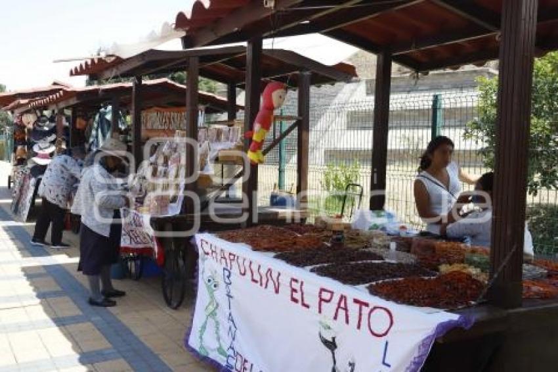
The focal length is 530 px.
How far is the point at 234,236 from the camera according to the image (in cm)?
442

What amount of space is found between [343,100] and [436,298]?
19929 millimetres

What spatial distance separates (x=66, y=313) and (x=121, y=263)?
1.64m

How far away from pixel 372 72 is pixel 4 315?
23.7 metres

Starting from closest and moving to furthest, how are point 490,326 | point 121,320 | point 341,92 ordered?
point 490,326 < point 121,320 < point 341,92

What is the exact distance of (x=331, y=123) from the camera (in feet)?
35.6

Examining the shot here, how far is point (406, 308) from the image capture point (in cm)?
253

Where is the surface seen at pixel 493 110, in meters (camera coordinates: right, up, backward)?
(3.29, 1.15, -8.15)

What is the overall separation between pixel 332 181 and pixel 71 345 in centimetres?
756

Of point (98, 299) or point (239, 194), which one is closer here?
point (98, 299)

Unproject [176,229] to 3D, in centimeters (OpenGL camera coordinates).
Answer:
(-116, -49, -602)

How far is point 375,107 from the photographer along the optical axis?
5.70 m

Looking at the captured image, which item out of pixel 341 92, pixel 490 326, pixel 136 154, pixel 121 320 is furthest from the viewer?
pixel 341 92

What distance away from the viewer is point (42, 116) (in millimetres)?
13789

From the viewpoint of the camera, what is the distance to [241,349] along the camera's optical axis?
12.5 feet

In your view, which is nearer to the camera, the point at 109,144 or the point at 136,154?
the point at 109,144

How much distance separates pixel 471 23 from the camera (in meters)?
4.68

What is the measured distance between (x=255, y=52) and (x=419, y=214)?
2.15 meters

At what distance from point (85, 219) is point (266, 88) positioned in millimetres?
2584

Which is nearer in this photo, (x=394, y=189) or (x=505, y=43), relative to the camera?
(x=505, y=43)

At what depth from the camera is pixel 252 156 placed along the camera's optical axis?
15.6 ft

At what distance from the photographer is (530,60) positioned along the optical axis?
2.54 metres

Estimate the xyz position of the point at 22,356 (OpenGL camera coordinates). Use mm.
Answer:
(-2165, -1439, -4500)
